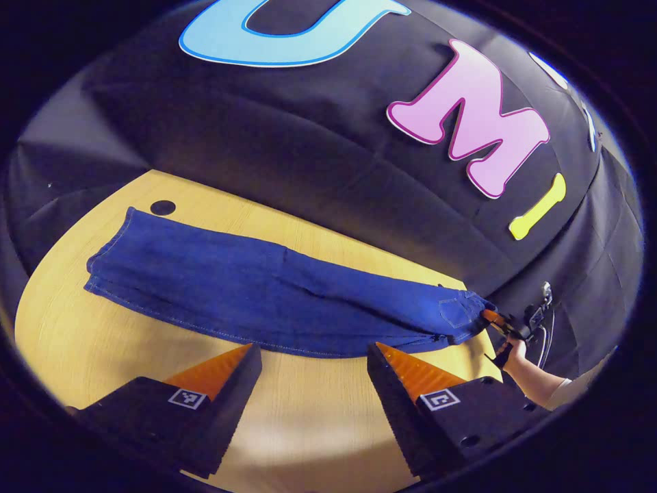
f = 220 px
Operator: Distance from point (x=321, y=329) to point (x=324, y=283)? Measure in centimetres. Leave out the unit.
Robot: 10
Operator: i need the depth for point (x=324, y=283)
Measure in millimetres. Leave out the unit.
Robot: 396
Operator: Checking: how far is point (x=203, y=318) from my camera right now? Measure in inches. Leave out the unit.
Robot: 10
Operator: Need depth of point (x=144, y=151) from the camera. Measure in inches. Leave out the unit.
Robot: 13
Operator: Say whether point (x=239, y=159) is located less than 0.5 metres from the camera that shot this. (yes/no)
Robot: yes
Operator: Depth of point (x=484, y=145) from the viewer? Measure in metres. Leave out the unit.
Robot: 0.30
